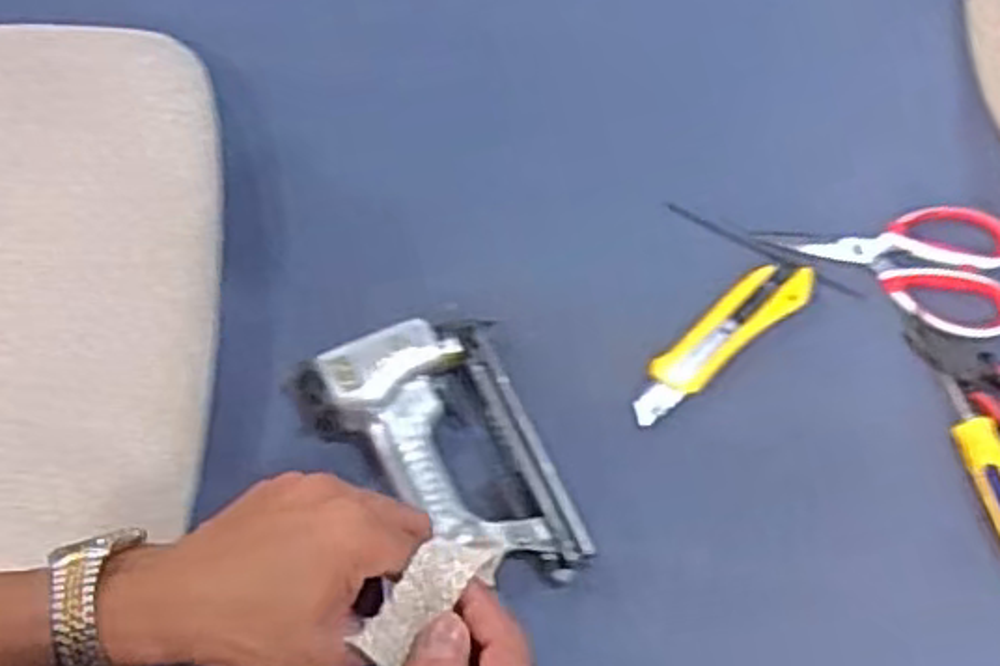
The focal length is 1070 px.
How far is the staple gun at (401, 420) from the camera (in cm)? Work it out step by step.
Opposite edges: (431, 322), (553, 581)
Actual size parallel to the image plane ~ 18.7 cm
Size in pixels = sqrt((553 - 431)**2 + (581 - 322)**2) = 286 px
Distance from the camera = focal length * actual size / size in pixels = 1070 * 18.7 / 286 = 70.0 cm
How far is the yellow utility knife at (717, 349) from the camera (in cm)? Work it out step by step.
Opposite edges: (633, 415), (813, 268)
Actual size parallel to the image plane ~ 16.4 cm
Size in pixels = sqrt((813 - 633)**2 + (415 - 268)**2) = 232 px
Distance from the camera = focal length * actual size / size in pixels = 1070 * 16.4 / 232 = 75.6 cm
